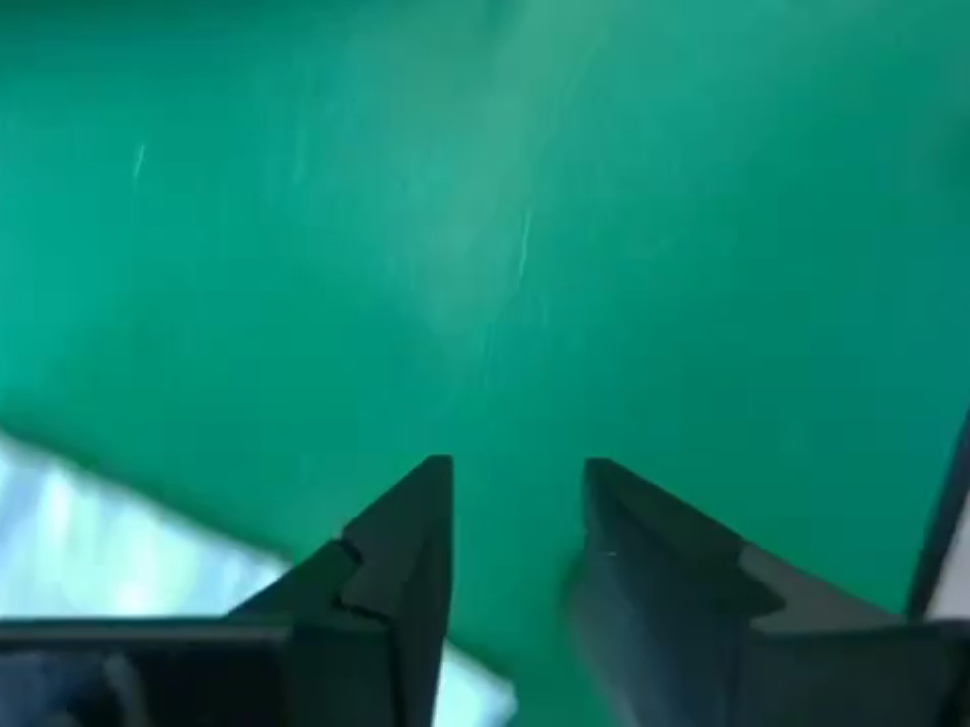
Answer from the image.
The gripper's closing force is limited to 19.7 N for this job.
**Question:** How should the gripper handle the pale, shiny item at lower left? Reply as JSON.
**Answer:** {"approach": "move in slowly from above", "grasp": "close gently on an exposed edge", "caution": "avoid scraping the surface beneath"}

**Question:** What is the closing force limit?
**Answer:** The closing force limit is 19.7 N.

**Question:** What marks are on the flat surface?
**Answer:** Thin, pale scratch-like lines

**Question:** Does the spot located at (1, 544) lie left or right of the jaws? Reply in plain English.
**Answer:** The spot located at (1, 544)? left.

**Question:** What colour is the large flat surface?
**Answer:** Green

